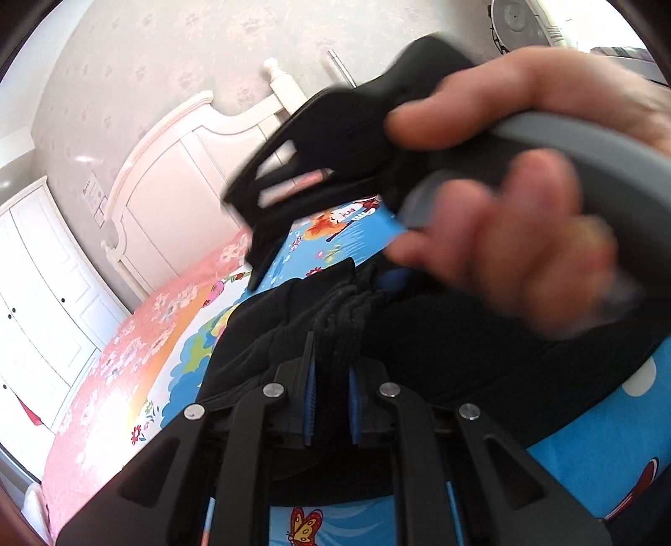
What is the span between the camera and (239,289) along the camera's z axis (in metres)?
0.561

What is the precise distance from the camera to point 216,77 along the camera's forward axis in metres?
0.711

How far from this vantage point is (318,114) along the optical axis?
91mm

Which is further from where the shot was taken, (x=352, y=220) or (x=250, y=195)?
(x=352, y=220)

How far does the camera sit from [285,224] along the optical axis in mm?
130

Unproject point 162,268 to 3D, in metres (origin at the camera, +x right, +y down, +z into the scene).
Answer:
(-0.982, -0.042, 1.228)

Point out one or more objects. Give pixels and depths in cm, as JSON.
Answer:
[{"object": "sheet", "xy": [126, 357], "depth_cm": 71.0}, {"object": "white headboard", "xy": [176, 177], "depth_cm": 92.0}]

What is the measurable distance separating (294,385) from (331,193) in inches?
3.44

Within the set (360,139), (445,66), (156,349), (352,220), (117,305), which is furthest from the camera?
(117,305)

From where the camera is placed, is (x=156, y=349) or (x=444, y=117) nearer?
(x=444, y=117)

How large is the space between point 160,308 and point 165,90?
3.239 feet

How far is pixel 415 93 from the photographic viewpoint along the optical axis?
70 mm

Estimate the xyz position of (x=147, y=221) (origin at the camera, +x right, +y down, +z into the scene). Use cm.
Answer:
(-97.8, -28.2, 106.4)

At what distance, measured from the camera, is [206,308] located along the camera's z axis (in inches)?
22.26

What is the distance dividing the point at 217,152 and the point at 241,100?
0.759 feet

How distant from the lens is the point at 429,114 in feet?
0.221

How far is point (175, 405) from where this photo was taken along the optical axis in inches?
12.22

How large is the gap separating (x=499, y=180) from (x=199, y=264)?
1.120 metres
